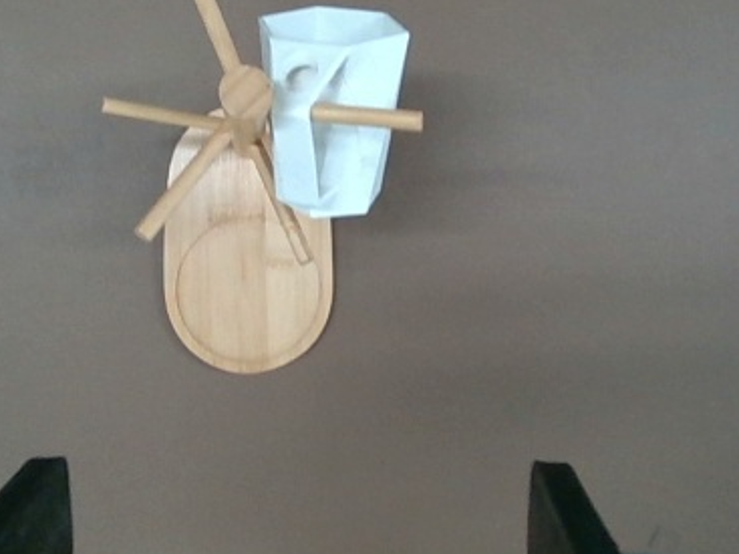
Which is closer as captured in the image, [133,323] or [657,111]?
[133,323]

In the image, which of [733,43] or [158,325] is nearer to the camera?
[158,325]

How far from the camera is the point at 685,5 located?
0.68 metres

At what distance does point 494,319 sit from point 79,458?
362 mm

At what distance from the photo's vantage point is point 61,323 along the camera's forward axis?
24.69 inches

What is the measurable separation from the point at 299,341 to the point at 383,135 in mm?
260

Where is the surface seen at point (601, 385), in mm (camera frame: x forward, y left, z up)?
(699, -203, -94)

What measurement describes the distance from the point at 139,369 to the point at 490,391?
29.5 cm

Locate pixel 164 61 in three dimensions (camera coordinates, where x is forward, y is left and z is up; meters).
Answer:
(0.621, 0.168, 0.176)

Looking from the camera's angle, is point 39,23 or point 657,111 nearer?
point 39,23

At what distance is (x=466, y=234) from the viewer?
670 millimetres

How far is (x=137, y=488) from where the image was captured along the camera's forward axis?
648 mm

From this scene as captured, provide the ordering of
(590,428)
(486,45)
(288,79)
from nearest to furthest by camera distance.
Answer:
(288,79), (486,45), (590,428)

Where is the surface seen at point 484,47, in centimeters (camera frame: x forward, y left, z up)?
(65.8, -9.8, 19.7)

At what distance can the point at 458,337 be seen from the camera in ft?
2.22

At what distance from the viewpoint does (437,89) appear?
655 millimetres

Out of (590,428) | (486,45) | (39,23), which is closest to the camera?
(39,23)

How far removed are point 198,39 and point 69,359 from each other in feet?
0.92

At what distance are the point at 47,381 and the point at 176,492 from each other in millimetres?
139

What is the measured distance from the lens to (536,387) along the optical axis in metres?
0.69

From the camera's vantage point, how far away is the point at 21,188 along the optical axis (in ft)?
2.01

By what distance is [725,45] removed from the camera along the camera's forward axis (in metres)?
0.69

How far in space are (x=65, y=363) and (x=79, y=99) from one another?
214 millimetres
